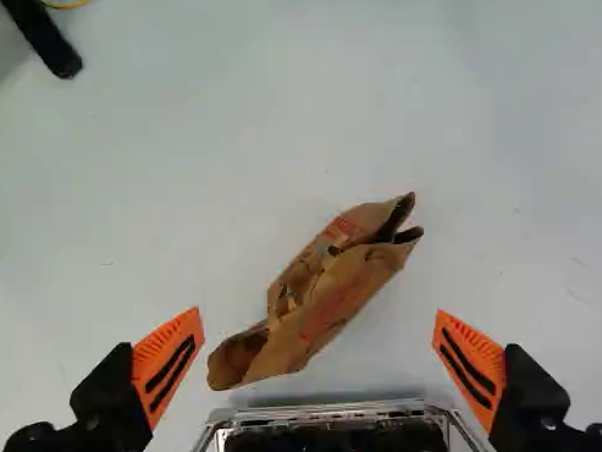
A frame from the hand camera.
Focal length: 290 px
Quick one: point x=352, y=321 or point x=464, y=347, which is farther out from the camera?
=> Point x=352, y=321
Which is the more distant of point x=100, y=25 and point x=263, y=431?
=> Point x=100, y=25
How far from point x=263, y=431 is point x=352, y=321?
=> 32 centimeters
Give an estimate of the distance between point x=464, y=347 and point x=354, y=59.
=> 73 centimeters
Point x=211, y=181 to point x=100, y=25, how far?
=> 44 centimeters
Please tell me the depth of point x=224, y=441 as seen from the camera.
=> 61 centimeters
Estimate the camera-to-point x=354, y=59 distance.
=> 71 centimeters
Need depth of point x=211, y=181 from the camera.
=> 72 centimeters
